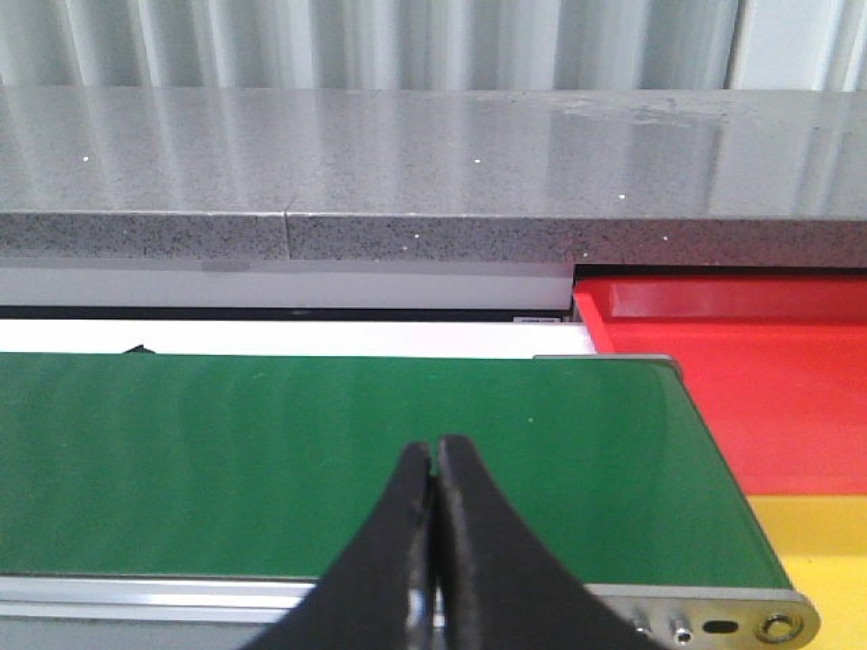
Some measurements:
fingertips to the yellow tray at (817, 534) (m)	0.289
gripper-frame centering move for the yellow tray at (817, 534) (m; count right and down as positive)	(0.183, 0.145)
